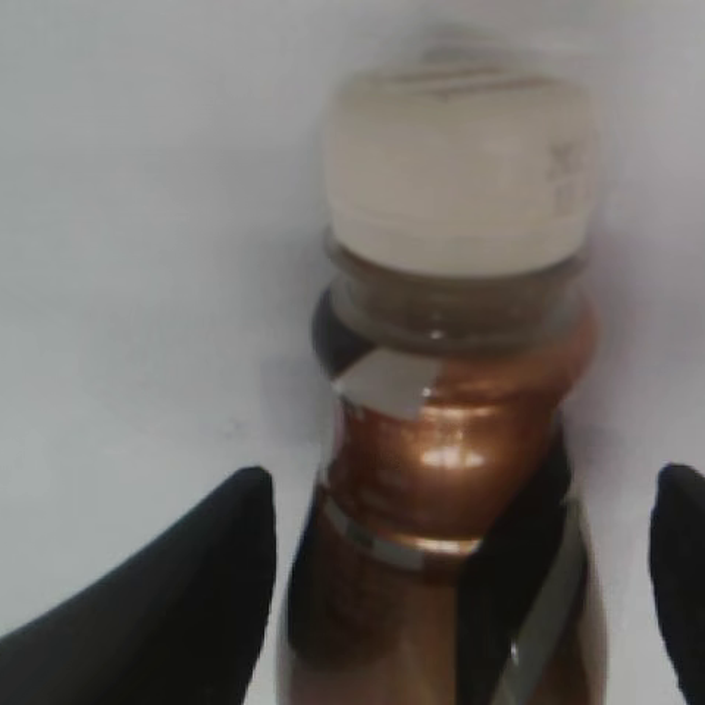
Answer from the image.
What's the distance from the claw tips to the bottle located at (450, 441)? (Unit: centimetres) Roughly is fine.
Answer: Estimated at 4 centimetres.
